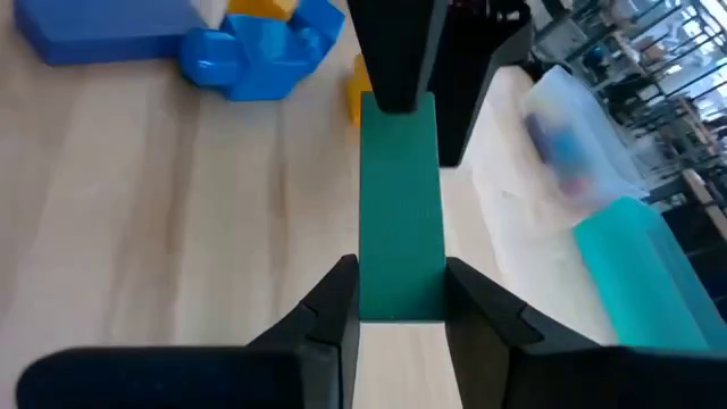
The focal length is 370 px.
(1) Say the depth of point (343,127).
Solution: ~10.0 inches
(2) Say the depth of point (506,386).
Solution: ~2.5 inches
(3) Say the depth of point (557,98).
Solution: ~18.7 inches
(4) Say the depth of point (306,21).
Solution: ~8.9 inches
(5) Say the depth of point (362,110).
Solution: ~4.6 inches
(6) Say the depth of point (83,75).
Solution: ~6.1 inches
